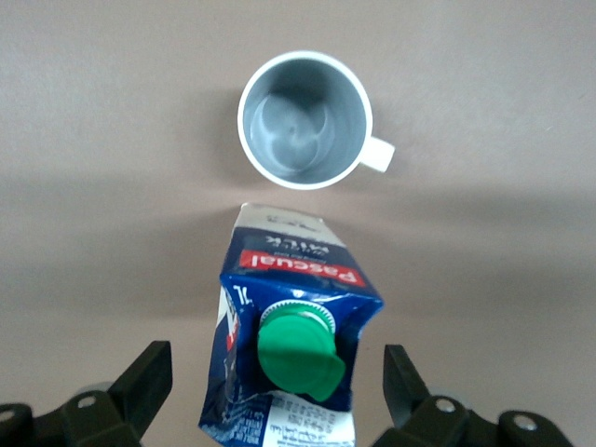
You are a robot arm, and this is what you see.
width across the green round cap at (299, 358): 3 centimeters.
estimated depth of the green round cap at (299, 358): 14 centimeters.
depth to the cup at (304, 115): 31 centimeters.
